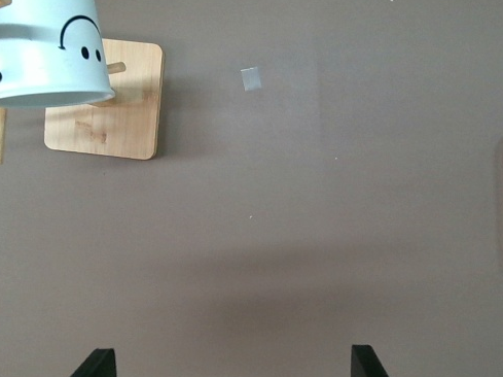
### Along the direction of approach, how far does the cup at 37,35 lie ahead of the tips, in centimetres?
13.1 centimetres

### Would the jaws have to travel up or down in the wrist-cam image to be aimed directly at the cup at 37,35?
Up

### Identify whether the cup at 37,35 is left or right of the gripper in the image.
Left

